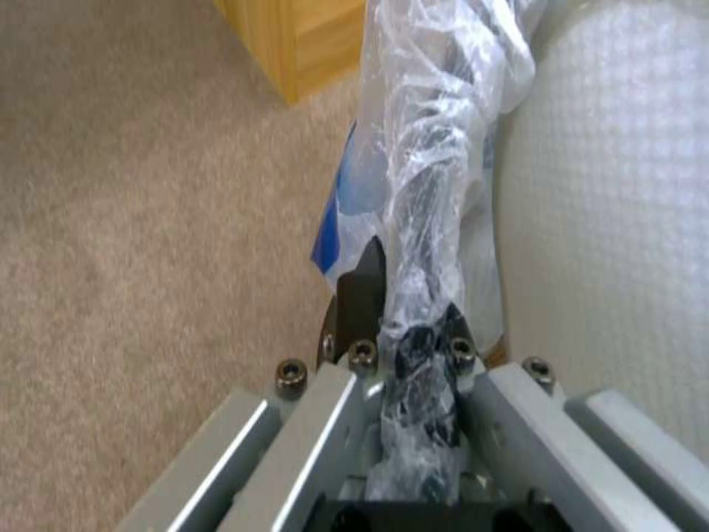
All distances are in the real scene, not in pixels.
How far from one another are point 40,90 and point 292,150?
1.302ft

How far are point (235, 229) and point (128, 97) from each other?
0.869ft

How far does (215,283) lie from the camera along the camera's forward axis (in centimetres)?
44.1

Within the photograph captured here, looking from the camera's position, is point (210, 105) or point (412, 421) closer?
point (412, 421)

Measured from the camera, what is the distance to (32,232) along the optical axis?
0.451 metres

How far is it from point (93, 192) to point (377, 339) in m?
0.522

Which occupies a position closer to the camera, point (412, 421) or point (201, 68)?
point (412, 421)

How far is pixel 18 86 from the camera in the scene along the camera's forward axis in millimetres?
554

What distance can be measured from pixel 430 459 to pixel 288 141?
1.627ft

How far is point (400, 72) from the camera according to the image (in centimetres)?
12.5

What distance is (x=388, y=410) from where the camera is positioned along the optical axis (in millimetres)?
105

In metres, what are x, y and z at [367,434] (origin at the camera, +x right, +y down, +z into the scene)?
(0.004, 0.036, 0.103)

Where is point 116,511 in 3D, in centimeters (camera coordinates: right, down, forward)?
(-22.3, 17.3, 33.7)

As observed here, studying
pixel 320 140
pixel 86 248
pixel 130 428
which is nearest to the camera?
pixel 130 428

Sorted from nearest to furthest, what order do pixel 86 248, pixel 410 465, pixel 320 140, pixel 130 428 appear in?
pixel 410 465 → pixel 130 428 → pixel 86 248 → pixel 320 140

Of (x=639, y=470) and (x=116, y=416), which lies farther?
(x=116, y=416)

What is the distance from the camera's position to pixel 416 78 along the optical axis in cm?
12.1

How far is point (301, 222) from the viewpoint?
0.488m

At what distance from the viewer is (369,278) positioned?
12.5 cm

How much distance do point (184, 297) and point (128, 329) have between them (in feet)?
0.211

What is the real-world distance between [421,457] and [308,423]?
0.128 ft

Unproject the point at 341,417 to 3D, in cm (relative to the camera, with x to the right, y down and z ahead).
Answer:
(-0.3, 2.6, 8.4)

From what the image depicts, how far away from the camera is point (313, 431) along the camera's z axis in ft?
0.253
